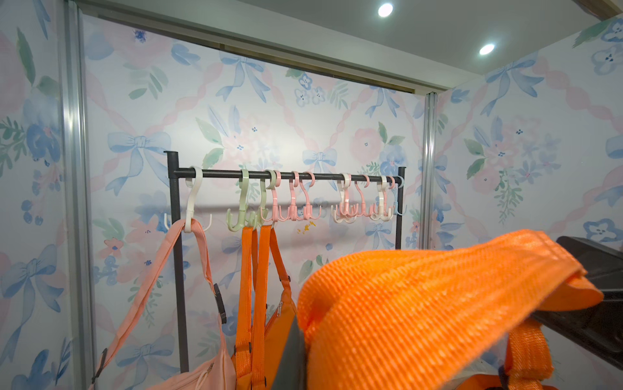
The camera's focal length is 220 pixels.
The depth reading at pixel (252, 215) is 0.486 m.
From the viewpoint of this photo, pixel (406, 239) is 0.985 m away.
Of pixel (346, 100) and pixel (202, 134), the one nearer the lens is pixel (202, 134).
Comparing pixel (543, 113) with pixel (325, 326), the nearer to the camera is pixel (325, 326).
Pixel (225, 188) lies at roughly 0.687 m from the camera.
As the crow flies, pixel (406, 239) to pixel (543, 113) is 0.587 m.
